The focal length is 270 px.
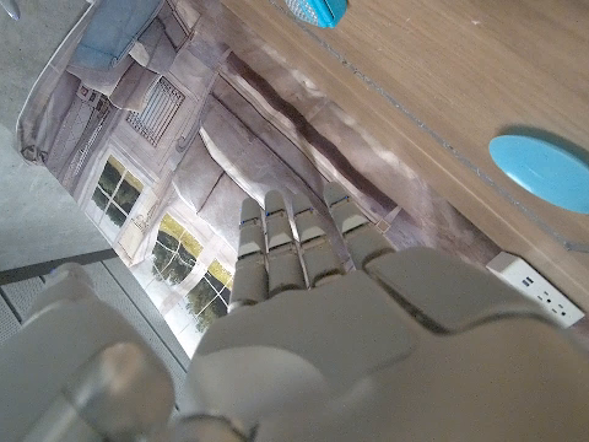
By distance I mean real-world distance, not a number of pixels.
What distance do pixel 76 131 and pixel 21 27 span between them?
303mm

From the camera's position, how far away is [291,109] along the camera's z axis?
2.373ft

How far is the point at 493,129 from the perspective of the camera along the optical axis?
0.309 metres

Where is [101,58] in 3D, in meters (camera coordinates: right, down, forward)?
(-0.666, -0.514, 0.864)

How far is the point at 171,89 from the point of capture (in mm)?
832

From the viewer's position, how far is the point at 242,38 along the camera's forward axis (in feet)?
2.469

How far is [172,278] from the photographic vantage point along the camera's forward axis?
2.880 feet

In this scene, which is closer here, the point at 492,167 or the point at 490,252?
the point at 492,167

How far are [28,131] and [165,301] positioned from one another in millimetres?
794

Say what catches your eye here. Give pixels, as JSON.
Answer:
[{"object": "white power strip", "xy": [535, 292]}]

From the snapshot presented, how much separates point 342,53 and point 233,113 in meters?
0.376

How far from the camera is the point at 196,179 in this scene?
0.742 meters

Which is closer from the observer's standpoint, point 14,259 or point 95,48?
point 95,48

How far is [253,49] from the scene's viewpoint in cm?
74.4

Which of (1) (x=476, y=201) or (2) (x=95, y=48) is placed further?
(2) (x=95, y=48)

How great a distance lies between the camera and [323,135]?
0.717 meters

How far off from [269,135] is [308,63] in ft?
0.585

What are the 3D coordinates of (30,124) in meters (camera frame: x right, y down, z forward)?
(-0.987, -0.332, 0.896)
